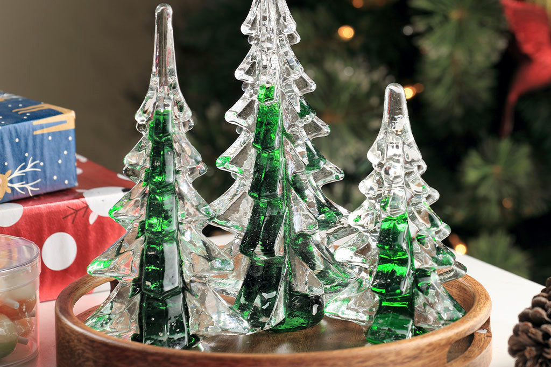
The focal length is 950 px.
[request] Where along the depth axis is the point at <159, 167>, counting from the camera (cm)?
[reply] 50.2
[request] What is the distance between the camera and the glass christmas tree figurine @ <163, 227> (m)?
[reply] 0.503
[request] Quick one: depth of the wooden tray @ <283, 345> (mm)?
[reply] 525
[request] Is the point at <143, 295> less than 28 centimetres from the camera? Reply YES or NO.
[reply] NO
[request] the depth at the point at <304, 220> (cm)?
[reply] 53.0
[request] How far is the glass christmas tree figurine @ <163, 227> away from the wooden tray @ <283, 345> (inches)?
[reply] 3.7
